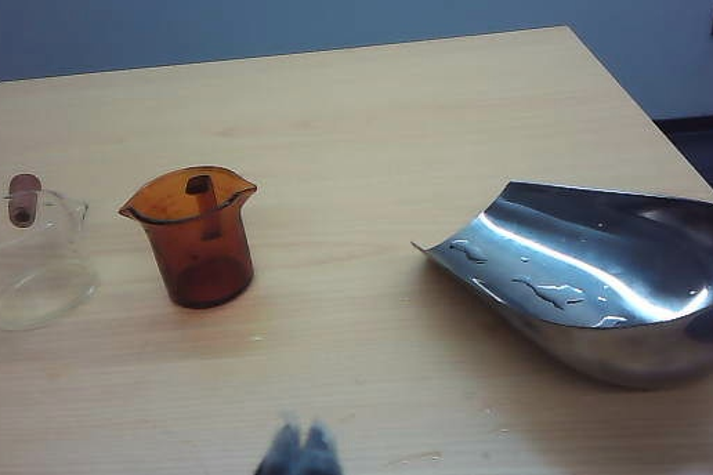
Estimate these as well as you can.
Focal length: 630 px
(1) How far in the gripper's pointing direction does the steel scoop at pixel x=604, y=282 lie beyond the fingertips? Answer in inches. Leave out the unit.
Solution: 7.5
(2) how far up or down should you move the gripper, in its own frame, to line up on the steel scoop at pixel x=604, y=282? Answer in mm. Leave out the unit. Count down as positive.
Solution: +124
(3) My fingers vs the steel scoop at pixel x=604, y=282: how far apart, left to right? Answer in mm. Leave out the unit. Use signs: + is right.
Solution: +128
